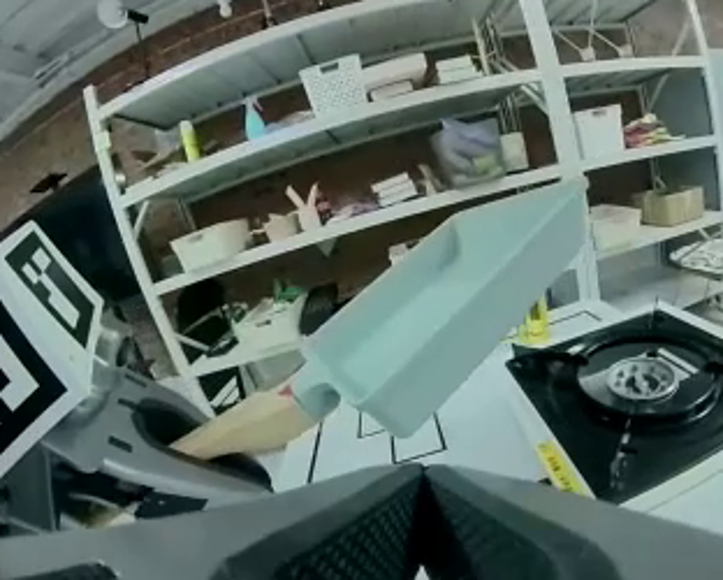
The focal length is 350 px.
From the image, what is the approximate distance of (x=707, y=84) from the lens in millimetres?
1126

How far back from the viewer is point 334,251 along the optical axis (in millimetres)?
2131

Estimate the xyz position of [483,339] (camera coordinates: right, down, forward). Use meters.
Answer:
(0.060, 0.025, 0.166)

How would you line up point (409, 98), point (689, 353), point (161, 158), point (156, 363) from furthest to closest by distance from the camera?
point (156, 363) > point (161, 158) > point (409, 98) > point (689, 353)

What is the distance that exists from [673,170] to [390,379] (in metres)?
2.593

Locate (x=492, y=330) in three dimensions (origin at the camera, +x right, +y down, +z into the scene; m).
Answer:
(0.066, 0.021, 0.168)

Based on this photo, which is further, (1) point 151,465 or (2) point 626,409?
(2) point 626,409

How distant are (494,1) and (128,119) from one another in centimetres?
184.1

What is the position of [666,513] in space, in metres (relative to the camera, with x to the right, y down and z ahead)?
(0.179, 0.138, 0.140)

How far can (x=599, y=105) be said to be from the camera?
5.760 ft

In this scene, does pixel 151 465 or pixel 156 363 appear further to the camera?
pixel 156 363

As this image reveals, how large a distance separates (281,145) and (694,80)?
2205 millimetres

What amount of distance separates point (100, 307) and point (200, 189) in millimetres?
1980

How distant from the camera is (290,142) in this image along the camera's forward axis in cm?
141.5

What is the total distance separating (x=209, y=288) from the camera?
2.089m

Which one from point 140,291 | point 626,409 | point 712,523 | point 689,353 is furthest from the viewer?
point 140,291

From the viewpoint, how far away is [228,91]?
5.693 feet

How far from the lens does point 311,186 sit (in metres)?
2.043

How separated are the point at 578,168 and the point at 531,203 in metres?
1.418

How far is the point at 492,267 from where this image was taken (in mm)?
283

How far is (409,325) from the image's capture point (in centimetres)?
29.1

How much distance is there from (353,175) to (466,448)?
185.9 centimetres

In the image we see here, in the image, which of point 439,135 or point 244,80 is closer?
point 439,135
